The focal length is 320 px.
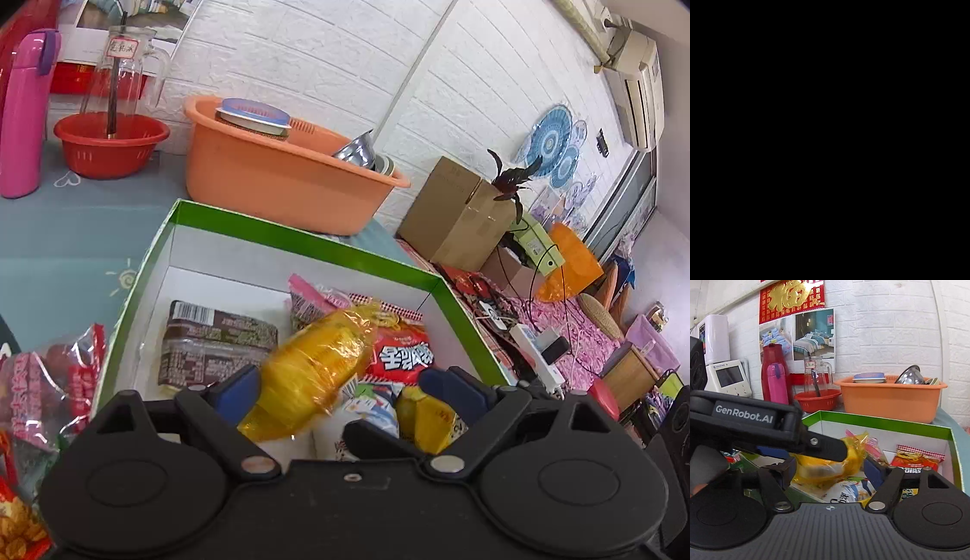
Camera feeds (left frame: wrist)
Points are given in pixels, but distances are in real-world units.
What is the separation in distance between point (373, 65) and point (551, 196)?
1011mm

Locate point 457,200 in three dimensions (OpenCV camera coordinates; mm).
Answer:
(246, -225, 716)

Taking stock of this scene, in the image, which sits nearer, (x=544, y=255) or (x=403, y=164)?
(x=403, y=164)

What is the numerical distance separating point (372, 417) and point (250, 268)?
0.556 feet

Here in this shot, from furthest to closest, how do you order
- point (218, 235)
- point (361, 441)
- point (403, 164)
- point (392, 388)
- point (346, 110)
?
point (403, 164), point (346, 110), point (218, 235), point (392, 388), point (361, 441)

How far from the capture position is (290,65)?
449mm

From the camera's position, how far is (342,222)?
436 mm

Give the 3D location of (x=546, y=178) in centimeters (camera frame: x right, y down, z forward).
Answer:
(75.3, -45.6, 102.9)

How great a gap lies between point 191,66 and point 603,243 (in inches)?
108.16

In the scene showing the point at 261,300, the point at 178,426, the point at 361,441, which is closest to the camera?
the point at 178,426

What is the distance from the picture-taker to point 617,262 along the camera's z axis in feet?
6.918

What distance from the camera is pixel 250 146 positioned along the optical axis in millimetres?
294

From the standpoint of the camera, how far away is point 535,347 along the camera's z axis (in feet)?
2.106

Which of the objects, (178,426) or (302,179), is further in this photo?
(302,179)

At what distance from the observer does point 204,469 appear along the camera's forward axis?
0.055 meters

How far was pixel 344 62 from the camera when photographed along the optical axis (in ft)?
1.577

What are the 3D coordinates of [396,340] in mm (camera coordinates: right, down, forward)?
(38, 40, 280)

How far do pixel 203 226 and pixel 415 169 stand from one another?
2.065 ft

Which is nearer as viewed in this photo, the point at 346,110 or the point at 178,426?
the point at 178,426

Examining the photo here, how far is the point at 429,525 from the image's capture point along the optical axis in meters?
0.043

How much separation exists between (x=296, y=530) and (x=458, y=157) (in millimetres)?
890

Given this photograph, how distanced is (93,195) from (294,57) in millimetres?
394

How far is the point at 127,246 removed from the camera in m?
0.247
